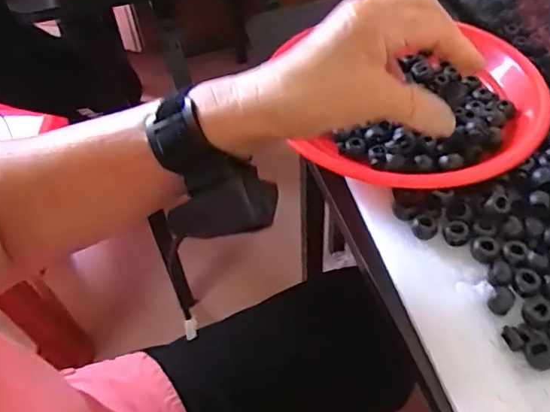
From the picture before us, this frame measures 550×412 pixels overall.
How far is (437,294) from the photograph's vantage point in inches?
14.02

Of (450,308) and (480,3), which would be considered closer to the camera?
(450,308)

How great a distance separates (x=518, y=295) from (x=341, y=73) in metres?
0.18

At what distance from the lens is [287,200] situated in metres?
1.17

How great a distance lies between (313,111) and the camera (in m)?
0.30

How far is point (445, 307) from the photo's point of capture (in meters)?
0.35

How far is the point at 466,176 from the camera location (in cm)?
37.7

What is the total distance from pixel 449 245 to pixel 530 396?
0.10 metres

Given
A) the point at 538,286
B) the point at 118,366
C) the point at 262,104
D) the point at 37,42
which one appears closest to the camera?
the point at 262,104

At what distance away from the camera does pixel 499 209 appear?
365 millimetres

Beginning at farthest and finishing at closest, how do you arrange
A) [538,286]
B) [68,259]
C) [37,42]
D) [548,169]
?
[68,259]
[37,42]
[548,169]
[538,286]

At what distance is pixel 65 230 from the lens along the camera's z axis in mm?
372

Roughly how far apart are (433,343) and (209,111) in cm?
19.6

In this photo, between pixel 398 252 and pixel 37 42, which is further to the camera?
pixel 37 42

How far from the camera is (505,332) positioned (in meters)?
0.34

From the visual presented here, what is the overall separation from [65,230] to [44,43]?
733mm

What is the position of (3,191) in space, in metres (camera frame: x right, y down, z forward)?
(-0.174, -0.010, 0.360)

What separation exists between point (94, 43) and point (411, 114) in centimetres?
81.0

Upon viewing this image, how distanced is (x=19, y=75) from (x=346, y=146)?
81.6cm

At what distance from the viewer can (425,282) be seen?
0.36 m

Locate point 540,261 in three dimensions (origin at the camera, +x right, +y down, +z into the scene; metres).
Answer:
(0.170, 0.035, 0.349)

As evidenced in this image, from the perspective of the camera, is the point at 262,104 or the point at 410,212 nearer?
the point at 262,104

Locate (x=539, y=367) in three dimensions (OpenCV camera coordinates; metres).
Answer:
(0.152, 0.092, 0.321)
